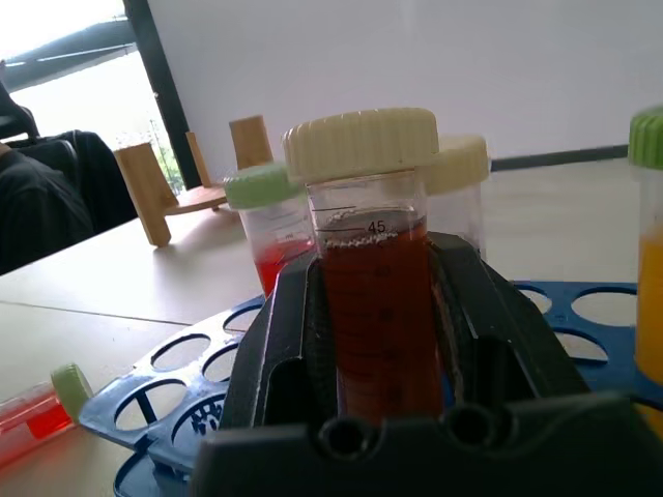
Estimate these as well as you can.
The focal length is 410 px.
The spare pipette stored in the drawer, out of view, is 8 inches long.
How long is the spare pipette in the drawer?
8 inches
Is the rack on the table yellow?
No, the rack is blue.
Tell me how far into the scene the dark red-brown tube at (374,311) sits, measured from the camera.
Its depth is about 0.086 meters.
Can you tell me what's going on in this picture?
A black gripper holds a capped tube of liquid above a table with a blue rack and several other capped tubes.
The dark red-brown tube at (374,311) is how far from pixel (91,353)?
Around 0.337 meters, point to point.
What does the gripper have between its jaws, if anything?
A cream-capped tube of reddish-brown liquid
